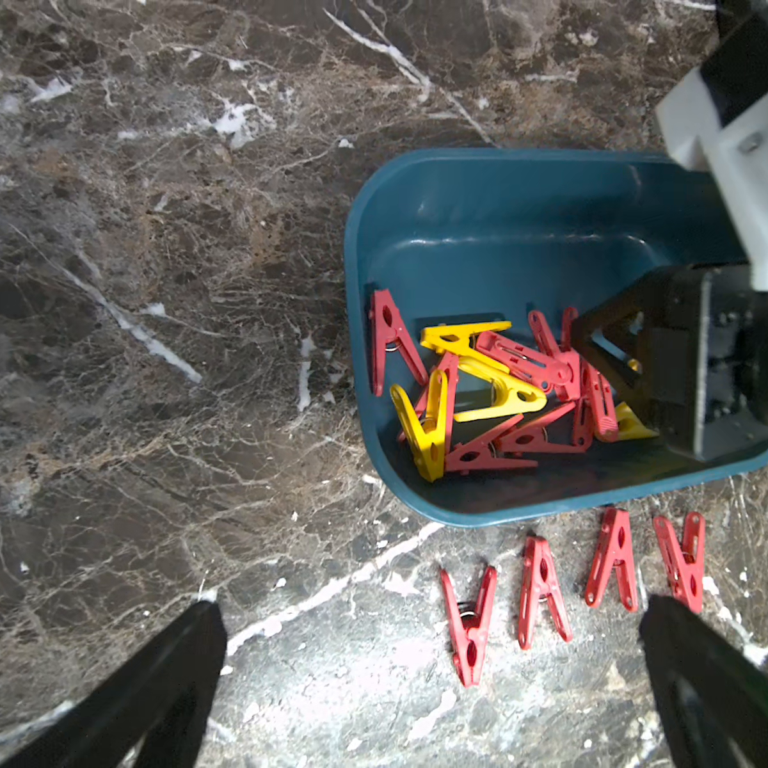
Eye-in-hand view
Depth-wise, along the approach, the storage box near <488, 220> lies in front of the fingers by 21.4 centimetres.
Before approaching the storage box near <488, 220>, the arm must first move 3.8 centimetres to the right and 4.7 centimetres up.
